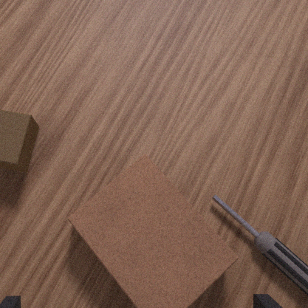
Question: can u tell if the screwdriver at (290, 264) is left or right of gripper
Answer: right

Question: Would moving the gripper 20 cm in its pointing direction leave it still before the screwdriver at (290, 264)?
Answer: No.

